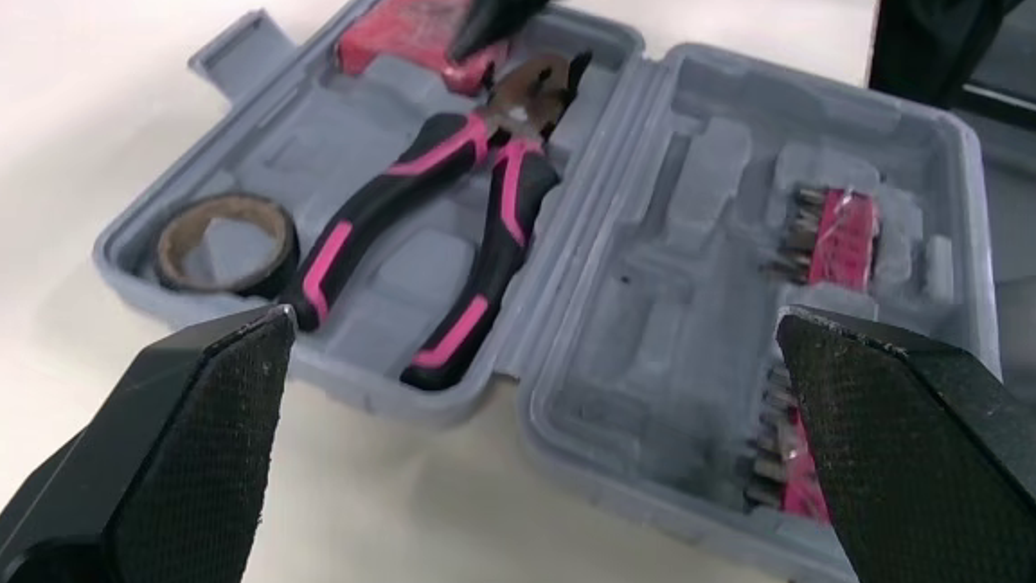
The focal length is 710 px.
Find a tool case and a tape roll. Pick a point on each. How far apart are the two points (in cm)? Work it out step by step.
Tool case: at (632, 337), depth: about 21.1 cm
Tape roll: at (231, 243), depth: about 22.0 cm
Difference in the image plane: about 12.5 cm
Depth difference = 22.0 - 21.1 = 0.9 cm
Straight-line distance = sqrt(difference in the image plane^2 + depth difference^2) = sqrt(12.5^2 + 0.9^2) = 12.5 cm
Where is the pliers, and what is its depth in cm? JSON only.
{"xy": [518, 117], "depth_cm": 25.8}
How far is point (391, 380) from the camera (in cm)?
18.5
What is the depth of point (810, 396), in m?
0.095
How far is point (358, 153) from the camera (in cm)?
25.3
